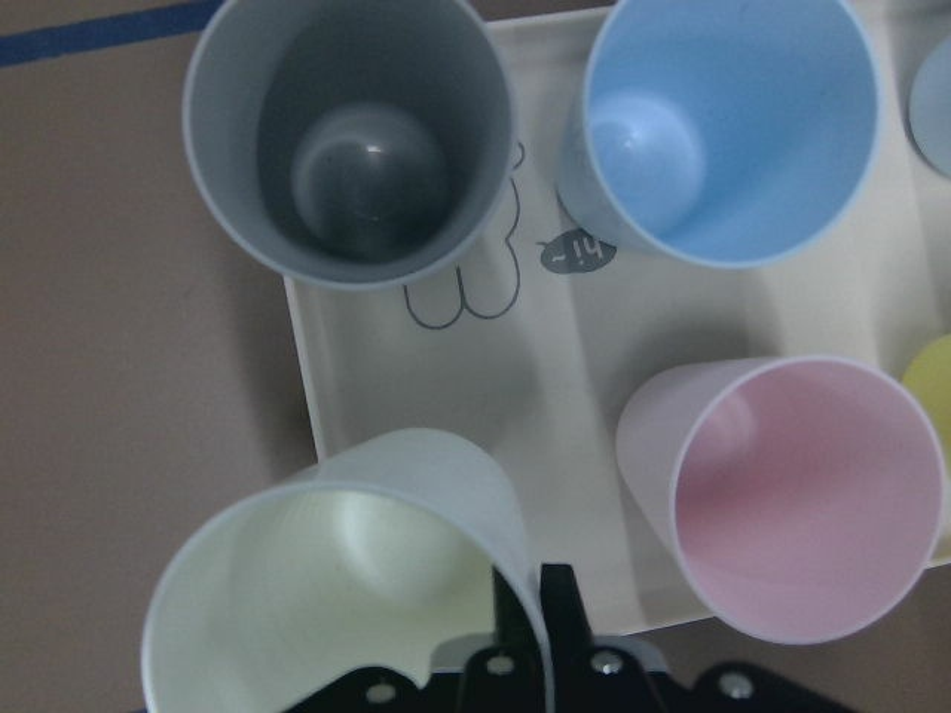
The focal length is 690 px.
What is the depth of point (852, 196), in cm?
17.0
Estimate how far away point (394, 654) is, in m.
0.195
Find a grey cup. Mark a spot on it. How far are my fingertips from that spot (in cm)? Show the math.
Where the fingertips would meet: at (533, 606), depth: about 16.0 cm
Grey cup: at (348, 141), depth: about 23.3 cm
Forward = object depth - fingertip depth = 23.3 - 16.0 = 7.3 cm
Right of the fingertips: about -5.7 cm
Down from the fingertips: about -13.1 cm
Straight-line distance = sqrt(forward^2 + right^2 + down^2) = sqrt(7.3^2 + (-5.7)^2 + (-13.1)^2) = 16.0 cm
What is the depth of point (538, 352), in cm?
25.1
